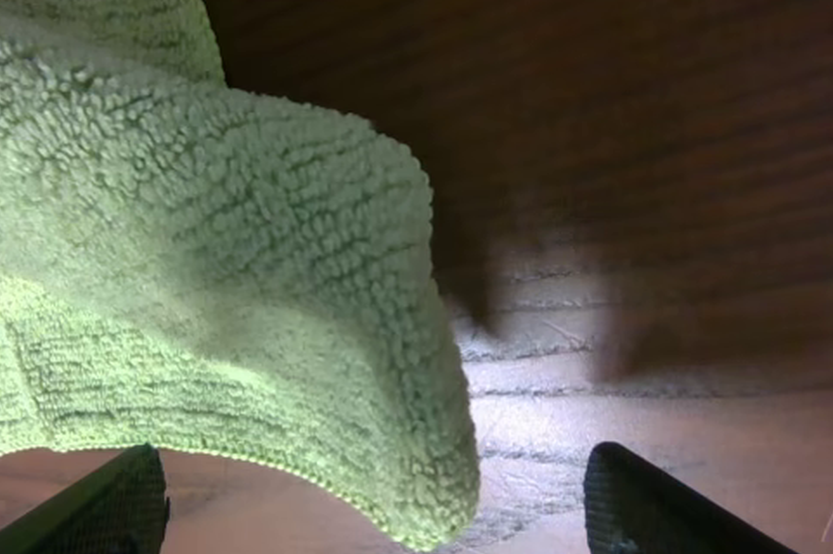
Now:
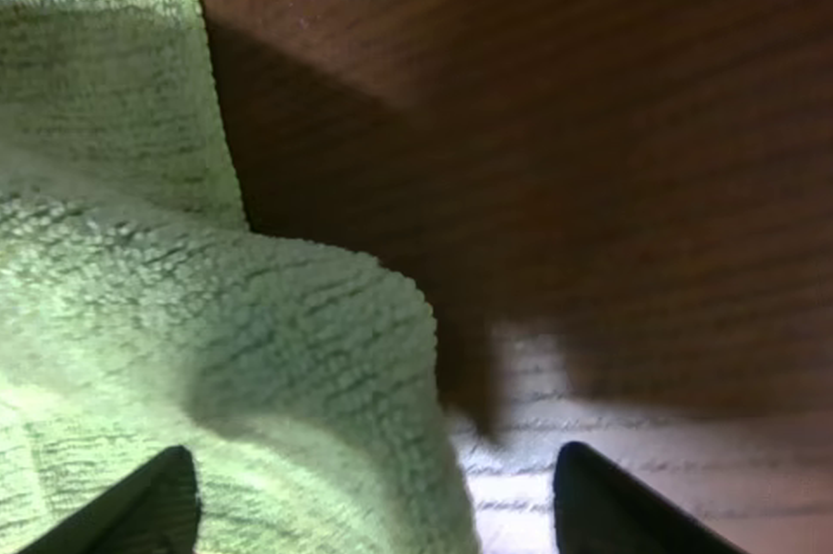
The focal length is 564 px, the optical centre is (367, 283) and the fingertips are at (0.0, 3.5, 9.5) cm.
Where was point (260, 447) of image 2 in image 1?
[244, 333]
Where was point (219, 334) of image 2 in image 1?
[191, 192]
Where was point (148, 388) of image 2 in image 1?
[118, 261]
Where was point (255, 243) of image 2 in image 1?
[231, 95]
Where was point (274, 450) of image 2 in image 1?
[258, 336]
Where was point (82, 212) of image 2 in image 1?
[32, 54]
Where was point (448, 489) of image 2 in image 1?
[442, 363]
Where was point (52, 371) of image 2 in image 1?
[15, 247]
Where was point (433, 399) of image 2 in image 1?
[428, 272]
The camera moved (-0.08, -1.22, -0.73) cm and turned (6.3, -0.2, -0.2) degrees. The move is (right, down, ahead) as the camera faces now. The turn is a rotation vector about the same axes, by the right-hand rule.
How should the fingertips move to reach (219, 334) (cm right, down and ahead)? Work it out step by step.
Match in image 1: (191, 192)
Lens distortion: small
Without the rotation = (191, 192) rotated by (-6.3, 0.2, 0.2) degrees = (195, 254)
Parallax in y = 254 - 334 = -80 px
Pixels from centre = 254 - 283 = -29 px
Depth = (focal length · move down - pixels from centre · move ahead) / parallax = (564 · (-1.22) - (-29) · (-0.73)) / (-80) = (-688.08 - 21.17) / (-80) = -709.25 / (-80) = 8.9 cm
Right of the camera = (x - centre x) · depth / focal length = (219 - 367) · 8.9 / 564 = -2.3 cm
Down from the camera = (y - centre y) · depth / focal length = (334 - 283) · 8.9 / 564 = 0.8 cm
Offset = (right, down, depth) - fingertips = (-2.3, 0.8, 8.9) - (0.0, 3.5, 9.5) = (-2.3, -2.7, -0.6) cm
Between the fingers? no
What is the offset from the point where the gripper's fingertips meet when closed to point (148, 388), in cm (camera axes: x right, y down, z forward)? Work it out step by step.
Match in image 1: (118, 261)
Lens distortion: small
Without the rotation = (118, 261) rotated by (-6.3, 0.2, 0.2) degrees = (120, 322)
Parallax in y = 322 - 388 = -66 px
Pixels from centre = 322 - 283 = 39 px
Depth = (focal length · move down - pixels from centre · move ahead) / parallax = (564 · (-1.22) - 39 · (-0.73)) / (-66) = (-688.08 - (-28.47)) / (-66) = -659.61 / (-66) = 10.0 cm
Right of the camera = (x - centre x) · depth / focal length = (148 - 367) · 10.0 / 564 = -3.9 cm
Down from the camera = (y - centre y) · depth / focal length = (388 - 283) · 10.0 / 564 = 1.9 cm
Offset = (right, down, depth) - fingertips = (-3.9, 1.9, 10.0) - (0.0, 3.5, 9.5) = (-3.9, -1.6, 0.5) cm
Between the fingers? maybe
